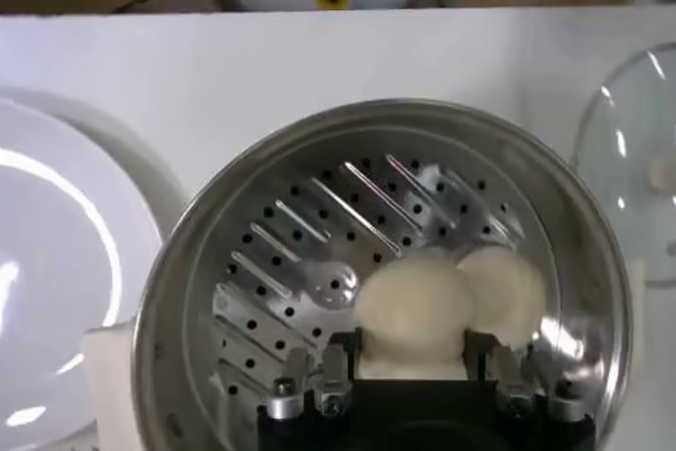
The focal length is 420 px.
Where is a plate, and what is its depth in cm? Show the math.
Location: (66, 233)
Endpoints: (67, 125), (67, 436)
Apparent size = 436 - 125 = 311 px
Actual size ≈ 29.1 cm
Distance = focal length × actual size / apparent size = 420 × 29.1 / 311 = 39.3 cm
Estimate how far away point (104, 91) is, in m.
0.39
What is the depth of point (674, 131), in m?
0.51
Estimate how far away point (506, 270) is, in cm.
29.2
